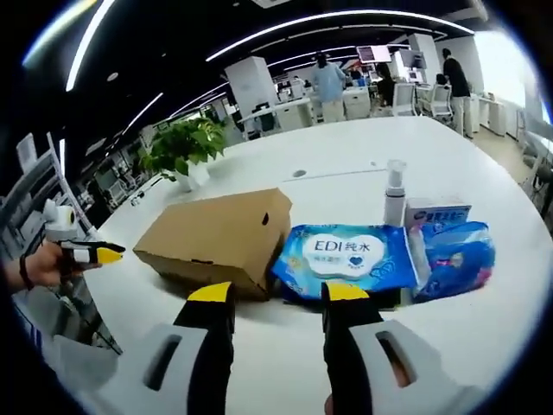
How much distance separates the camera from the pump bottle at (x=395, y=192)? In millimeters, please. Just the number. 201
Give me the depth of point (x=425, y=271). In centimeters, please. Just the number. 14.6
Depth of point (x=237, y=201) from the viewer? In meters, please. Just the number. 0.287
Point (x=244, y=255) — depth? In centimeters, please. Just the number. 19.3
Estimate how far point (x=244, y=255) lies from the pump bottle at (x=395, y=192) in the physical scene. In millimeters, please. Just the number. 202
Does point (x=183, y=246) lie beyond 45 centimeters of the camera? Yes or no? No
